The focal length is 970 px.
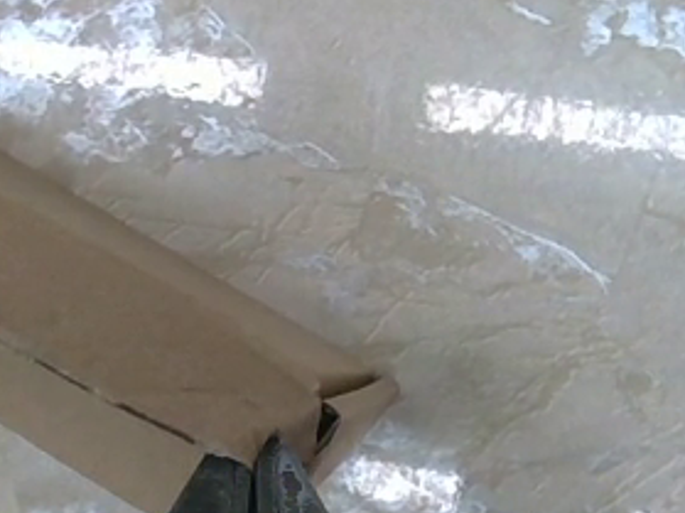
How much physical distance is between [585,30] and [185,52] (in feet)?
0.37

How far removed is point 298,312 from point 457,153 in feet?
0.21

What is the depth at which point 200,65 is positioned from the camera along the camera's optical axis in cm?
29.2

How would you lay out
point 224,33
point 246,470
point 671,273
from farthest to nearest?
point 224,33, point 671,273, point 246,470

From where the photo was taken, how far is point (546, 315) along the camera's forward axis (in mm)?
275

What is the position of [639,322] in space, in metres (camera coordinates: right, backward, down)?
(0.081, -0.271, 0.019)

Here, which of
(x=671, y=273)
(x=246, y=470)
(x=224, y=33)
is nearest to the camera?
(x=246, y=470)

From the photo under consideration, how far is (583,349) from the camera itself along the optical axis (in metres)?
0.27

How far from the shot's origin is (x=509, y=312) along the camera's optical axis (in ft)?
0.91

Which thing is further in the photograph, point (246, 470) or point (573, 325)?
point (573, 325)

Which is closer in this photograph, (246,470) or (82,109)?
(246,470)

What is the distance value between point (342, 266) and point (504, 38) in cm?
7.7

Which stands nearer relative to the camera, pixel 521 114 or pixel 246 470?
pixel 246 470

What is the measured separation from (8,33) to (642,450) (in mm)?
227

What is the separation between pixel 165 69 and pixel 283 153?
45 millimetres

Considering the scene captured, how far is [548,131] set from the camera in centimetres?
27.5

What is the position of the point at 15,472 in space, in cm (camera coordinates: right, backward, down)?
(-10.6, -30.2, 7.0)

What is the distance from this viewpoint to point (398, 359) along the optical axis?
0.924ft

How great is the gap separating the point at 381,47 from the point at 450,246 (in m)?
0.06

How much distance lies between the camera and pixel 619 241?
0.892 feet

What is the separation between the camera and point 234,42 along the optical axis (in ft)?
0.95

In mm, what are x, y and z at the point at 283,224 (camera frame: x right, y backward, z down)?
(-18, -287, -9)

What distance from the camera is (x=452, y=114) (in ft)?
0.92
